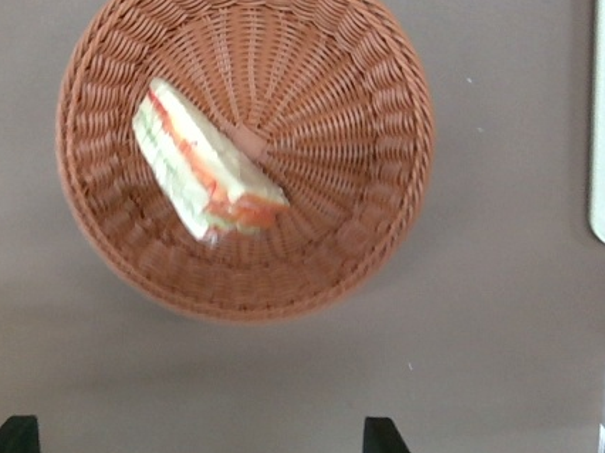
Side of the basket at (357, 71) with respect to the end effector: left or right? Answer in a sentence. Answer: To center on the basket at (357, 71), the arm must translate right.
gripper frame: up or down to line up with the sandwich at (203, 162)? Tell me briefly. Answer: Move the gripper up.
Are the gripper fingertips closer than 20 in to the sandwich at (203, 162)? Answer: yes
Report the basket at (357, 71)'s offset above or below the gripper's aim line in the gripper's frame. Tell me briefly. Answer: Move 14.6 cm up.
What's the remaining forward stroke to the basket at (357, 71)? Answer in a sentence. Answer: The gripper's remaining advance to be level with the basket at (357, 71) is 30.8 cm.
